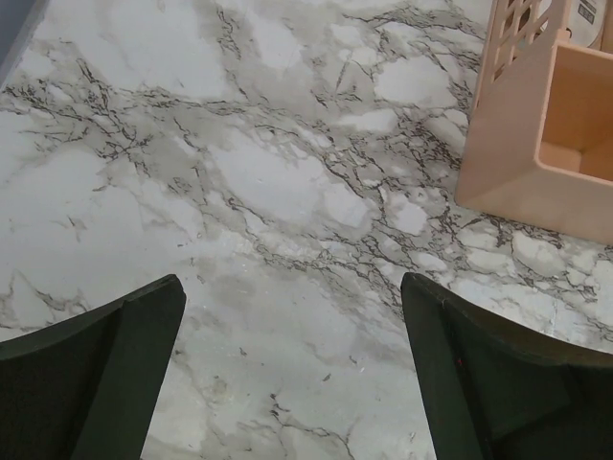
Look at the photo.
is the camera less than 10 centimeters away from point (419, 243)
=> nope
Work out how much farther point (408, 101) lies from the camera than point (479, 184) does. I need it in centimeters.
=> ~4.1 centimeters
At what distance from the camera does point (124, 242) appear (centimeters)?
=> ~24.4 centimeters
